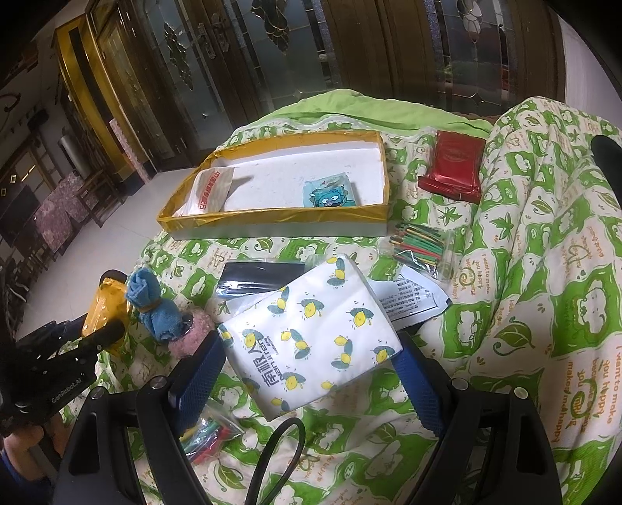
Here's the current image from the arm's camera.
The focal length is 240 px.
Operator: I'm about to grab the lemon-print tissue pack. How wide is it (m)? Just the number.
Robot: 0.050
